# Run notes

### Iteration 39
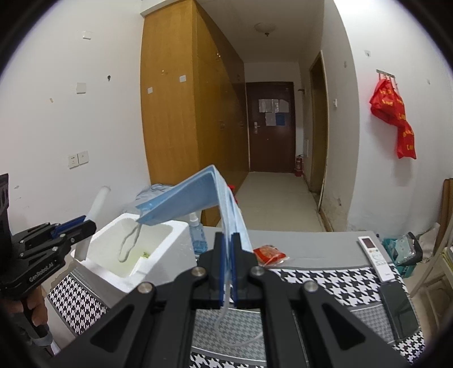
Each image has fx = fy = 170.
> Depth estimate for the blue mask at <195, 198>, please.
0.16 m.
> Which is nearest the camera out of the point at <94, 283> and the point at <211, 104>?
The point at <94, 283>.
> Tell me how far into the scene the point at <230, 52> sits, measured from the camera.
2.02 m.
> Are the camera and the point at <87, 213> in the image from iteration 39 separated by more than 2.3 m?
Nope.
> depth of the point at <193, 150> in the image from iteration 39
1.41 m.

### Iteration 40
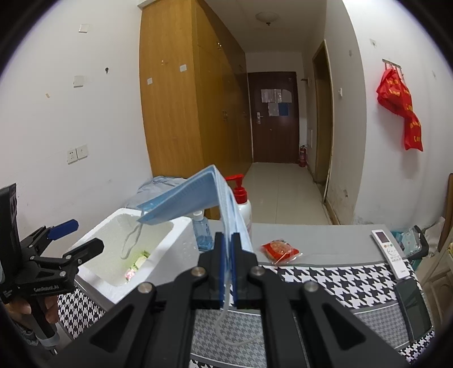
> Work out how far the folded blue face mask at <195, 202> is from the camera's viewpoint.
0.16 m.
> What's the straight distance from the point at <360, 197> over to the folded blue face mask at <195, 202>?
1.36 m.
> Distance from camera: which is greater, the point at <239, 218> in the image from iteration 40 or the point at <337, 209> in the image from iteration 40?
The point at <337, 209> in the image from iteration 40.
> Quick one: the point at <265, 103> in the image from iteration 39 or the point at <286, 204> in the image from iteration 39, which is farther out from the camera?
The point at <265, 103> in the image from iteration 39.
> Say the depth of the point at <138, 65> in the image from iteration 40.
1.14 m.
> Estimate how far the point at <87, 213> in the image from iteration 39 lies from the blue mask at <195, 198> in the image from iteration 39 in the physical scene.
1.27 m.
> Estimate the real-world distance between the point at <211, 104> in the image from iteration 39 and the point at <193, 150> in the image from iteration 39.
0.59 m.
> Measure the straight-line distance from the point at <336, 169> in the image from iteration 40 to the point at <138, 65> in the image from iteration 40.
2.25 m.
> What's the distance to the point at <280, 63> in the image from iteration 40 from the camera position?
2.74 m.
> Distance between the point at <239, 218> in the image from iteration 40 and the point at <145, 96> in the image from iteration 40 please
1.66 m.
